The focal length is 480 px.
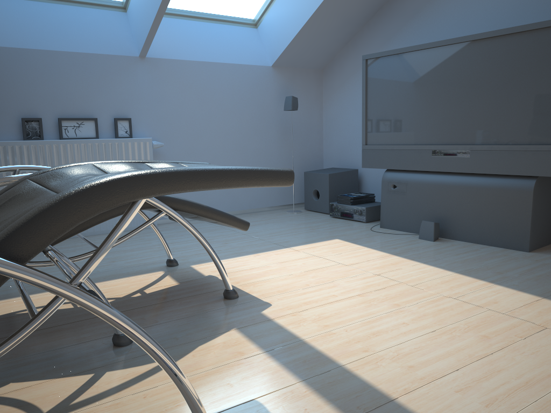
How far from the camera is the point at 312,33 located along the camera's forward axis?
4.59 meters

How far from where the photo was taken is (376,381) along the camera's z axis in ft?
5.02

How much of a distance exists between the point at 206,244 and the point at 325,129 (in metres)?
3.42

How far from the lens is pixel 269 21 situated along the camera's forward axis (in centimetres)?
488

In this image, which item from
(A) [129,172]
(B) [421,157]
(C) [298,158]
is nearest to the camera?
(A) [129,172]

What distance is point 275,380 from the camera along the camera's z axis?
5.09 ft

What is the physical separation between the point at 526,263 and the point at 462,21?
2082mm

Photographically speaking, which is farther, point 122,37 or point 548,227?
point 122,37

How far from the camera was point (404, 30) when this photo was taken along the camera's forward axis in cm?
432

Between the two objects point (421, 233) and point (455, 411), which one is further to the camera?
point (421, 233)

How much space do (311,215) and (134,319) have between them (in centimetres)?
284

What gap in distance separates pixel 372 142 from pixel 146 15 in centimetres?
215

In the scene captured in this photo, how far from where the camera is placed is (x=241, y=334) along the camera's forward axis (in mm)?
1918

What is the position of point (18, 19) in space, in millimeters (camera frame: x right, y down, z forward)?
(-2022, -1472, 3755)

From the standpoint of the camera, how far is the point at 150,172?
1123mm

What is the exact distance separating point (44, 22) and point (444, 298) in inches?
144

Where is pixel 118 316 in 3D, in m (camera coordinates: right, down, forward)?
(-0.35, 0.24, 1.06)

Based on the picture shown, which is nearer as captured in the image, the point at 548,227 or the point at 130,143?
the point at 548,227

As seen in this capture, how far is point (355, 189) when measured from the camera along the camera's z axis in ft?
16.1

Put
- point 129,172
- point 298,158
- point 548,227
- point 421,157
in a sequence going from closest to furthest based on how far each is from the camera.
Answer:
point 129,172
point 548,227
point 421,157
point 298,158

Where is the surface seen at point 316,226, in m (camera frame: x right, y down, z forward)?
(0.36, 0.17, 4.17)

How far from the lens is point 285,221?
442 centimetres

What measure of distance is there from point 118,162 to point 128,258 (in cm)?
168
